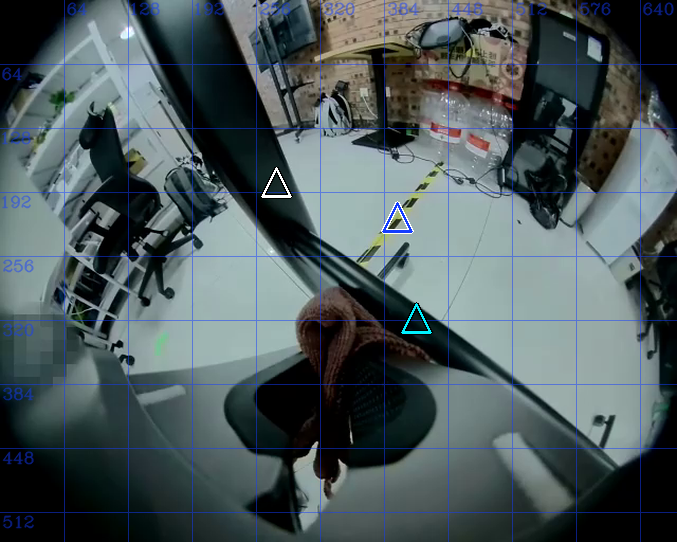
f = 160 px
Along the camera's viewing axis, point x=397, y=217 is 61.7 cm out.
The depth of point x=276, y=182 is 9.9 cm.
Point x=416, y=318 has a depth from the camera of 9.3 cm.
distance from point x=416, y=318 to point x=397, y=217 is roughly 61.9 cm
